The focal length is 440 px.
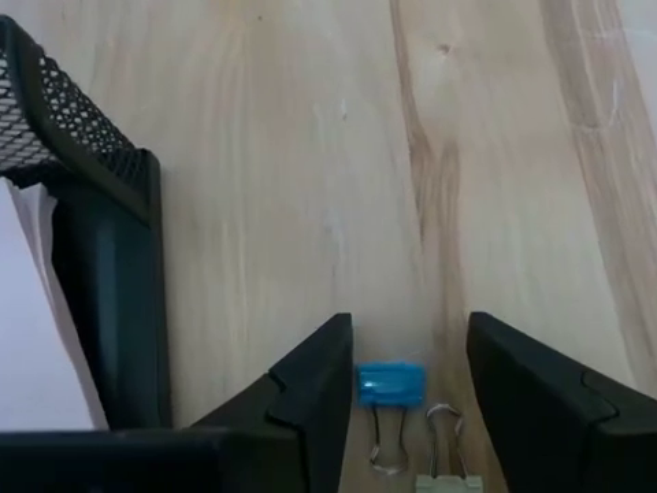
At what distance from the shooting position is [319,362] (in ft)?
0.256

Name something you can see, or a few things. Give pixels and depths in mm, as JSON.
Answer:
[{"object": "small blue clip", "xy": [390, 381], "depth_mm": 103}]

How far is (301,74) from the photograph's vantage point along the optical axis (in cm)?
13.5

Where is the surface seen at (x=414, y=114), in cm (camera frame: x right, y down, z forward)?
(2.5, -3.8, 12.6)

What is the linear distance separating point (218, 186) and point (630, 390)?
10.9 cm

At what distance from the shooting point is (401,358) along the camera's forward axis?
4.34 inches

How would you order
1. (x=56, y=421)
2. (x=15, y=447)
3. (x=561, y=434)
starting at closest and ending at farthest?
(x=15, y=447)
(x=561, y=434)
(x=56, y=421)

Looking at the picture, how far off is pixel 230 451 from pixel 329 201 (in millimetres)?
92

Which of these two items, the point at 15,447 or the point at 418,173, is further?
the point at 418,173

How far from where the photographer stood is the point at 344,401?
8.7 cm

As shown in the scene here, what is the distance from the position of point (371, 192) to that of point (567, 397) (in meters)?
0.075

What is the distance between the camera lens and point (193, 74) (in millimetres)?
140

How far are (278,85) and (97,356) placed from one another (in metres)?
0.090

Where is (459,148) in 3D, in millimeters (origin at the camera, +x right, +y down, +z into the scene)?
(37, -27, 122)

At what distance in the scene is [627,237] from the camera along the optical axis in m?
0.109

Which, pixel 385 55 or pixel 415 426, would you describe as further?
pixel 385 55

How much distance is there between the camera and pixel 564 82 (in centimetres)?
12.2

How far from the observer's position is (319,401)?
67 mm
